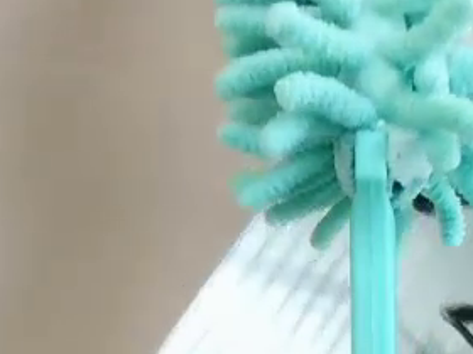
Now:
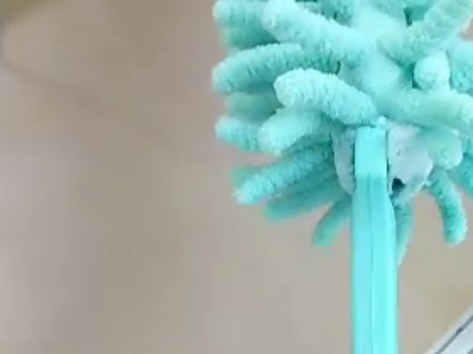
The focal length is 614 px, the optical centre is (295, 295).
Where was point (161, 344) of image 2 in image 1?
[49, 208]
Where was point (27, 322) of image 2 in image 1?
out of view
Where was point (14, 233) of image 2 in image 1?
out of view
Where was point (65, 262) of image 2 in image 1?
out of view
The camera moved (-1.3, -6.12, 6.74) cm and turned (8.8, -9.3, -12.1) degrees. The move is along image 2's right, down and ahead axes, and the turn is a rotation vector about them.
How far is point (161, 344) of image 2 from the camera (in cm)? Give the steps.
Same point in image 1: (49, 208)
Lens distortion: too large to triangulate
Depth ≈ 41.1 cm
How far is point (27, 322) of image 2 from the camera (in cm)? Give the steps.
Same point in image 1: out of view, so can't triangulate
Depth ≈ 37.6 cm
